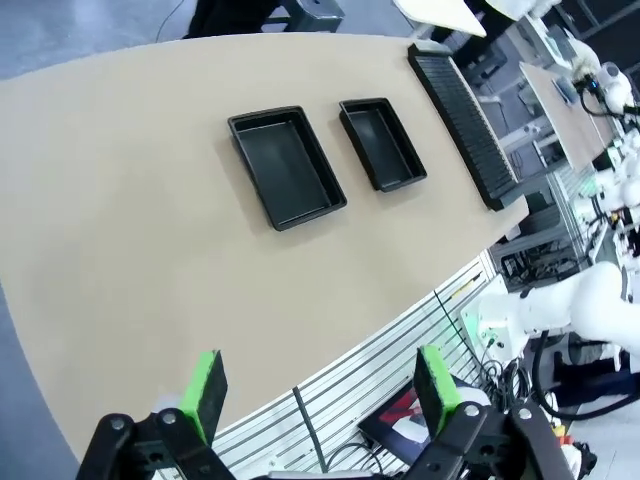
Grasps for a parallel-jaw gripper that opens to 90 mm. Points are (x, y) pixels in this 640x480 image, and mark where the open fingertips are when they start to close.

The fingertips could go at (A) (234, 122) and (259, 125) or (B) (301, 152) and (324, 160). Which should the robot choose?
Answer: B

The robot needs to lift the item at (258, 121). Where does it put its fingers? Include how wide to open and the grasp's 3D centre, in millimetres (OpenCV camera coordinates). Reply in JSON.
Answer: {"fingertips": [[239, 184], [260, 177]], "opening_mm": 38, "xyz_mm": [-104, -95, 525]}

